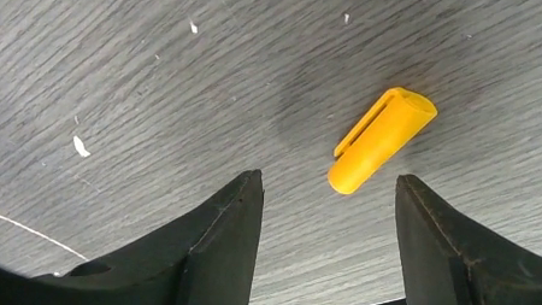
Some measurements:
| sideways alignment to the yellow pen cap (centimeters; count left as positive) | -2.1 |
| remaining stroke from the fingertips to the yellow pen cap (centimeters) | 0.8 |
